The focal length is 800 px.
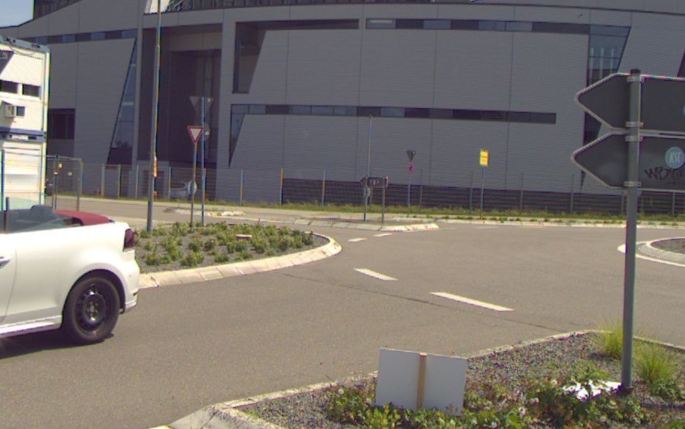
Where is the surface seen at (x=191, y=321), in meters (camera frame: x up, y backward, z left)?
(-1.03, -7.94, 1.53)

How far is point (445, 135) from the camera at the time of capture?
58661 mm

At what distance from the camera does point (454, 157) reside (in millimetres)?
58714

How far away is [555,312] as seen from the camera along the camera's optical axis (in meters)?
9.63

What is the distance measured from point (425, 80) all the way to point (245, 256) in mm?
46895

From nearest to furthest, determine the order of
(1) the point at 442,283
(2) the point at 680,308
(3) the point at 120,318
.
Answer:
(3) the point at 120,318 → (2) the point at 680,308 → (1) the point at 442,283

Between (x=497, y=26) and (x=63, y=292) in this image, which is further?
(x=497, y=26)

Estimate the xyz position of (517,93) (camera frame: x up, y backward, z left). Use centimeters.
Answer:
(822, -5877, -1204)

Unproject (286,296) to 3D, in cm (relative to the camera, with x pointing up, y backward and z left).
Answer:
(-96, -981, 71)

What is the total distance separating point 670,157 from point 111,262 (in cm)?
455

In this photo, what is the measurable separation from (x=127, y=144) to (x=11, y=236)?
2397 inches

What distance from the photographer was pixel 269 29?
59841 millimetres

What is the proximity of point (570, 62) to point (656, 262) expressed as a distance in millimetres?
45270

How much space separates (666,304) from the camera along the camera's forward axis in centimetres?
1049

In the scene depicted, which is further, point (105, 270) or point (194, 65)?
point (194, 65)

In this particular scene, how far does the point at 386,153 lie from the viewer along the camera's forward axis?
2316 inches

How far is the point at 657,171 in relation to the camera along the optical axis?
18.8 feet

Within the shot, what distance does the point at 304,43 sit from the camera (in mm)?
59300

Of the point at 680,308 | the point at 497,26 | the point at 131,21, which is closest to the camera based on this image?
the point at 680,308

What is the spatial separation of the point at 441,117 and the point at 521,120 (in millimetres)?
5583

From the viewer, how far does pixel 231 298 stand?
9380 millimetres

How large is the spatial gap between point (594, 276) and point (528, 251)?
14.9 feet

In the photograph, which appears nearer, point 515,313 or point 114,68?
point 515,313
